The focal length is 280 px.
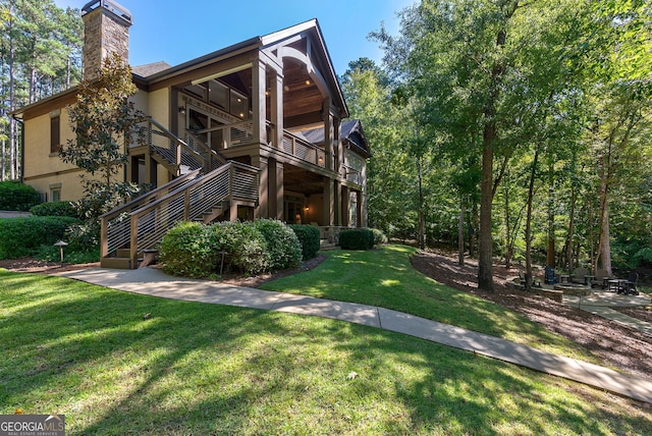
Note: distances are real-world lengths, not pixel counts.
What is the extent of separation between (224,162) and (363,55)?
35665mm

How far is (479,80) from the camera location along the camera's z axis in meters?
8.04

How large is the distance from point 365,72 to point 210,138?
86.1 ft

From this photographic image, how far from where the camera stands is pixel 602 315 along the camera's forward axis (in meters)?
8.08

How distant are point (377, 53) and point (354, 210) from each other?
1002cm

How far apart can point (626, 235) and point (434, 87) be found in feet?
71.6

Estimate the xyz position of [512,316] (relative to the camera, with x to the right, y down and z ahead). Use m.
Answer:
(4.05, 2.13, 6.09)

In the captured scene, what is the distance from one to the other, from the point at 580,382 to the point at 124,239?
30.5ft

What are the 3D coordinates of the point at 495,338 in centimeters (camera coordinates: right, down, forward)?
(274, 195, 454)

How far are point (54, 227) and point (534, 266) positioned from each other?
25.8m

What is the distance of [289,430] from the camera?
2.00 m

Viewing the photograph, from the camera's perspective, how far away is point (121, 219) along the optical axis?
708 centimetres

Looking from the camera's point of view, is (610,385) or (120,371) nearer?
(120,371)

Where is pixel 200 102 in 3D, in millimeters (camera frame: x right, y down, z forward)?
(-5633, -5177, 12586)

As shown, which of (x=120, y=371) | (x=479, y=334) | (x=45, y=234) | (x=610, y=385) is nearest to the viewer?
(x=120, y=371)

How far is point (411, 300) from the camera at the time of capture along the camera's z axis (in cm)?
581

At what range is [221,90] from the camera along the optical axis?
13781 mm

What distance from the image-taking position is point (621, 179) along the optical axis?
12.5 metres

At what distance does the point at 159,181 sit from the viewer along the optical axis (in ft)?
36.3

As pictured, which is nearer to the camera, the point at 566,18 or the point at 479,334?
the point at 479,334

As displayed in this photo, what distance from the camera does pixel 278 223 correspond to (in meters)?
7.92

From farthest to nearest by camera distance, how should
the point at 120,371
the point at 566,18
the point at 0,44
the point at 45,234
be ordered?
the point at 0,44
the point at 45,234
the point at 566,18
the point at 120,371
